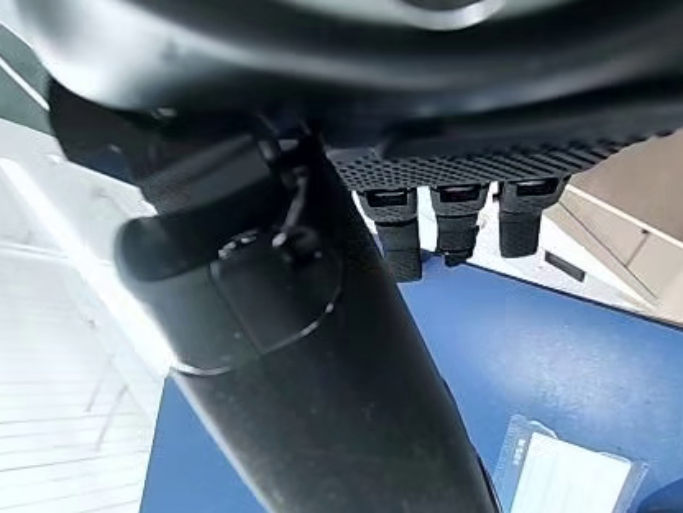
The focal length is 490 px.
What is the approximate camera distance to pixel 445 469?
7.1cm

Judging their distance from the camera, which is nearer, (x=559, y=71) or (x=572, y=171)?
(x=559, y=71)

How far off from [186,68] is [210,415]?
0.04 meters

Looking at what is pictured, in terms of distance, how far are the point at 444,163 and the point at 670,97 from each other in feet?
0.11

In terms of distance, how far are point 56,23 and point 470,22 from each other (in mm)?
38

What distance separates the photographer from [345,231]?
64mm

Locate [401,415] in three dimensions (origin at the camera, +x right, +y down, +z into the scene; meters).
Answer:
(0.008, 0.022, 0.067)

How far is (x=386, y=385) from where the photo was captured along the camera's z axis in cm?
6.6

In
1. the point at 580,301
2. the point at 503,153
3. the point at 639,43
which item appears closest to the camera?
the point at 639,43

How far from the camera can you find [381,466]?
2.66 inches

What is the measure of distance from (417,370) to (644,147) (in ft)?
1.15

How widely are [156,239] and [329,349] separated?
0.078 feet

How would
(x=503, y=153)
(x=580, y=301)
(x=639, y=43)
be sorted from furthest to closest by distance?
(x=580, y=301), (x=503, y=153), (x=639, y=43)

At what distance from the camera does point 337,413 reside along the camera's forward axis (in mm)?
64

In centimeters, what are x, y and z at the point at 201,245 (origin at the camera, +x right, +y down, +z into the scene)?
(-1.6, -0.1, 5.9)

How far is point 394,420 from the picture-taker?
6.7 cm

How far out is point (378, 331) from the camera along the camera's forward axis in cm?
6.6

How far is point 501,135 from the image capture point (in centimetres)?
6.1

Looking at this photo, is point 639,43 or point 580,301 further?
point 580,301

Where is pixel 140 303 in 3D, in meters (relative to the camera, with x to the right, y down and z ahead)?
(-0.024, 0.006, 0.063)

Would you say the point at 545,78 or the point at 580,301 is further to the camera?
the point at 580,301

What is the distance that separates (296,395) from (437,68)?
0.04 metres

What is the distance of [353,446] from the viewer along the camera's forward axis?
66mm
